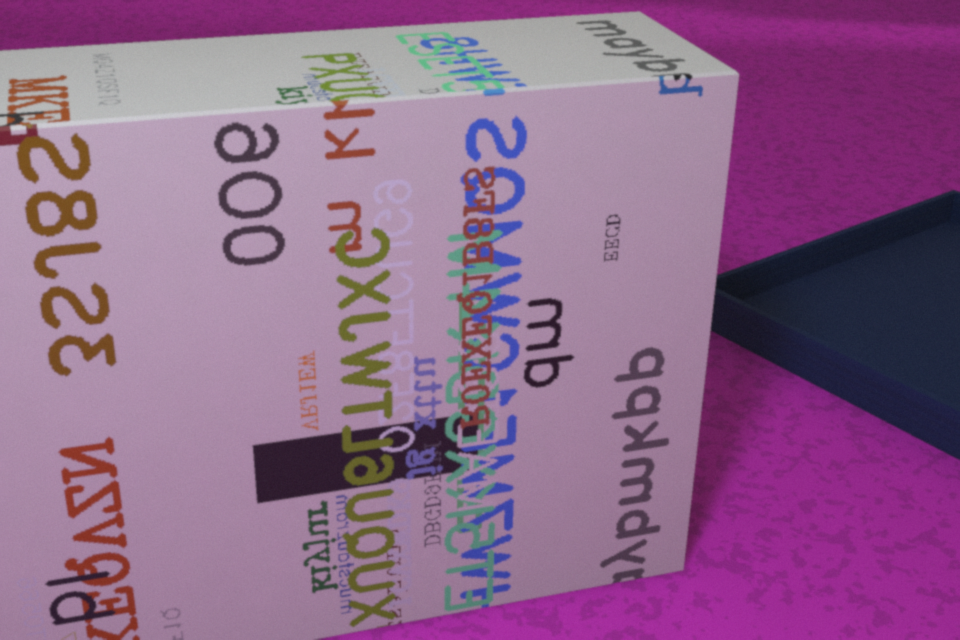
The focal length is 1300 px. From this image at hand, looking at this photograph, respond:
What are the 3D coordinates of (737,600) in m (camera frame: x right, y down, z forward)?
(0.075, 0.082, 0.379)

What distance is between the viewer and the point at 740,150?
0.721 metres

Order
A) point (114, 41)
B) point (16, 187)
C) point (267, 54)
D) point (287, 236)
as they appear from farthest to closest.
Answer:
point (114, 41) > point (267, 54) > point (287, 236) > point (16, 187)

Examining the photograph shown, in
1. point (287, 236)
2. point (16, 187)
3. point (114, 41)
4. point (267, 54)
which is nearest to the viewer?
point (16, 187)

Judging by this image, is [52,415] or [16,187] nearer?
[16,187]

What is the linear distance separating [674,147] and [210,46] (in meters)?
0.120

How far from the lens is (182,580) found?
13.31 inches

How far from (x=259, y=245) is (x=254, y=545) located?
86 millimetres

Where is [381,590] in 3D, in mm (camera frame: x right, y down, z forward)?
(-27, 75, 359)

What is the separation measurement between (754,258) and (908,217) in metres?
0.077

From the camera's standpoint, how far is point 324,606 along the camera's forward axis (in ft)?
1.168

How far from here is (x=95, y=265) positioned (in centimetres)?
29.3

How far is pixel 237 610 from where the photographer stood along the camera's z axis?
1.141ft

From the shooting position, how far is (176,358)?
12.17 inches

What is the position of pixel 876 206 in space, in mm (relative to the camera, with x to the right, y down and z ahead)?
(199, -57, 651)

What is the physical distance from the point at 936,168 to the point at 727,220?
148mm

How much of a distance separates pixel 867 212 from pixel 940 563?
0.931 feet

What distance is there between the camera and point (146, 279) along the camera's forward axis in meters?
0.298

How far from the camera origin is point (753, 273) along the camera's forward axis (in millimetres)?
545

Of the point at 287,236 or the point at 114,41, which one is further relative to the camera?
the point at 114,41

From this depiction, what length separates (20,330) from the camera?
29.4 centimetres

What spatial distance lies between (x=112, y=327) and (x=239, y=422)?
0.134ft
